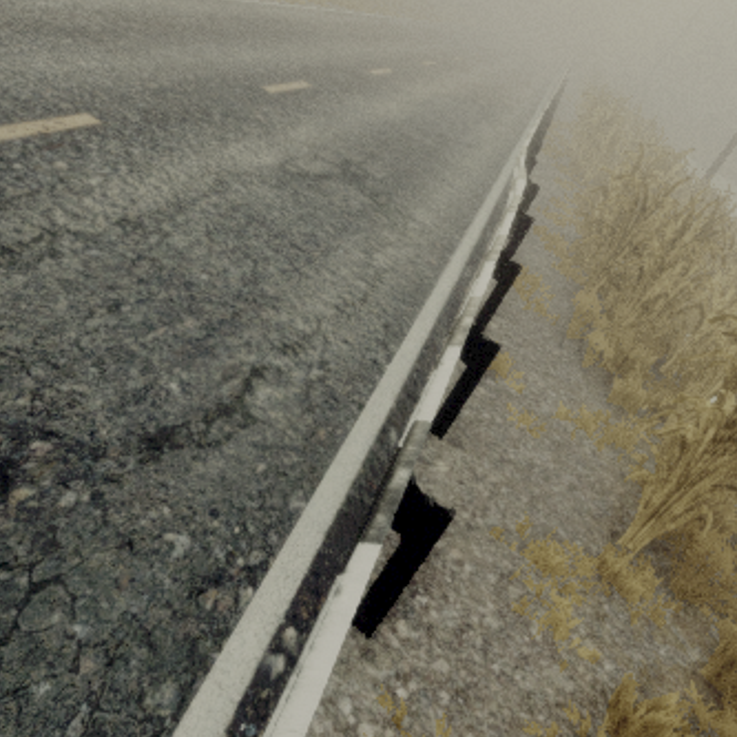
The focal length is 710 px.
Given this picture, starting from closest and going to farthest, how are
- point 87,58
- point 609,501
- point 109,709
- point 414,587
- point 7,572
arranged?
point 109,709 → point 7,572 → point 414,587 → point 609,501 → point 87,58

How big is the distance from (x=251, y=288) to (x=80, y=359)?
5.73ft

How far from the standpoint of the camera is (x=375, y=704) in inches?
132

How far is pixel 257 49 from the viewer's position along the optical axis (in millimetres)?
12229

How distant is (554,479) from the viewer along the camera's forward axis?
5.70 meters

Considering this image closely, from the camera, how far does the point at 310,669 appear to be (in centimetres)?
223

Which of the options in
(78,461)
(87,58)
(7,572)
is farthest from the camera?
(87,58)

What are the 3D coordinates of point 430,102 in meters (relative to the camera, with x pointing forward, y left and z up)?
(15.74, -1.43, 6.00)

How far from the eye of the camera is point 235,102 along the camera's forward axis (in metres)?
9.09

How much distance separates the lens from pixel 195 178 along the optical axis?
21.8 ft

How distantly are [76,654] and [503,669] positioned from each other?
2223mm

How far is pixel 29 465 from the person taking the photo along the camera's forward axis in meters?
3.34

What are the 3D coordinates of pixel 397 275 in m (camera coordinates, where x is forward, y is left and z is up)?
(7.14, -0.31, 0.95)

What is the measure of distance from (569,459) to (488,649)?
8.21 feet

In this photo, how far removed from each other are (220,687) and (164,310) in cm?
259

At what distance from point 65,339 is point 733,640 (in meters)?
4.48

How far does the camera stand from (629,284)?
27.0ft

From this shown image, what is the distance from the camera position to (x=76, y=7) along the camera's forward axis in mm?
9598

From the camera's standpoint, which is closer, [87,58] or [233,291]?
[233,291]

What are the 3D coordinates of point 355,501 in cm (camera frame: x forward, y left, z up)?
(427, 7, -79)

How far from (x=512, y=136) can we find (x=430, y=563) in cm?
1563

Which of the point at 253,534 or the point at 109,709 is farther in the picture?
the point at 253,534
